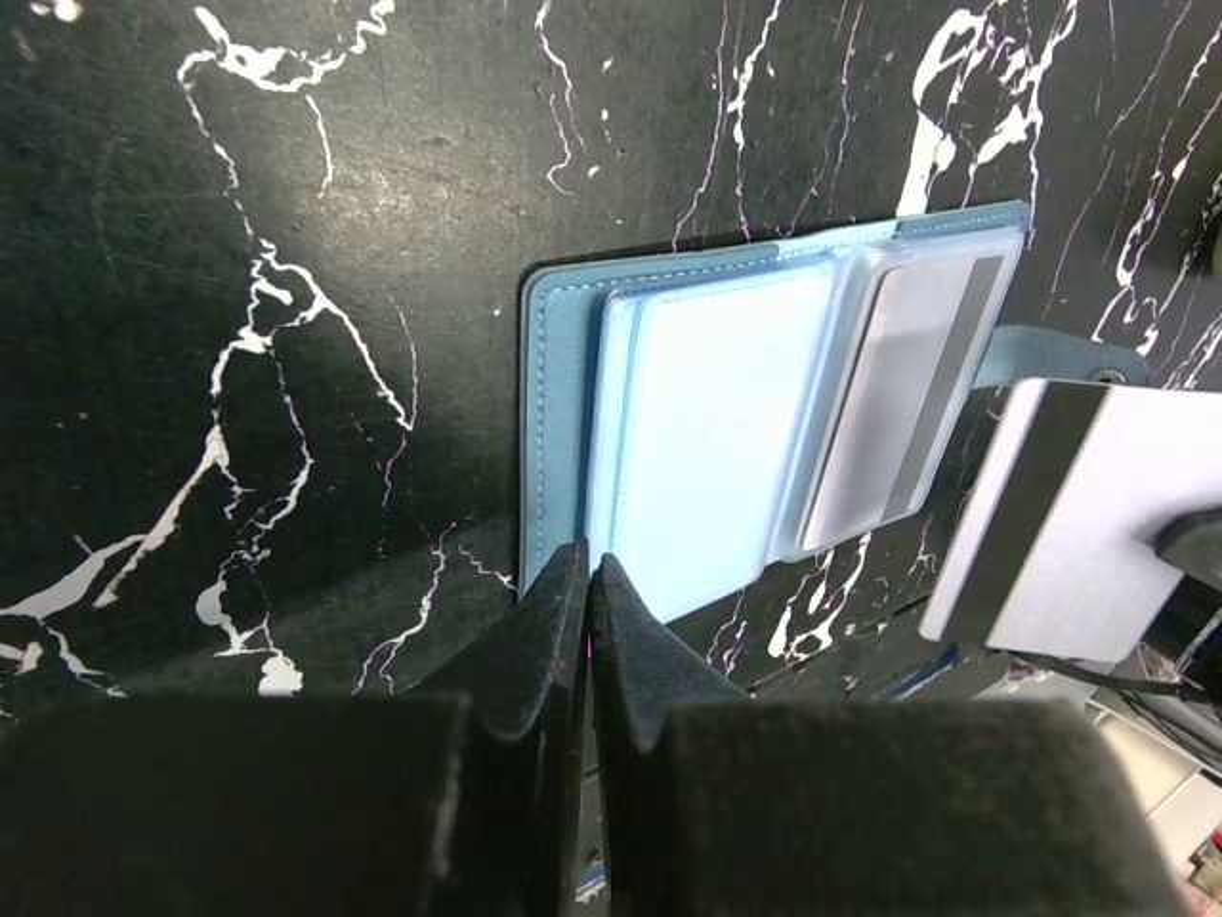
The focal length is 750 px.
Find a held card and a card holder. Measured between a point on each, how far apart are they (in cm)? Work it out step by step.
Held card: pixel (1051, 516), depth: about 17.5 cm
Card holder: pixel (705, 440), depth: about 17.4 cm
Offset across the image: about 8.4 cm
Depth offset = 17.5 - 17.4 = 0.1 cm
Total distance = sqrt(offset across the image^2 + depth offset^2) = sqrt(8.4^2 + 0.1^2) = 8.4 cm
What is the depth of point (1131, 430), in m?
0.159
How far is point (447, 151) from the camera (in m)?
0.114
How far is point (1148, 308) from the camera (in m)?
0.296
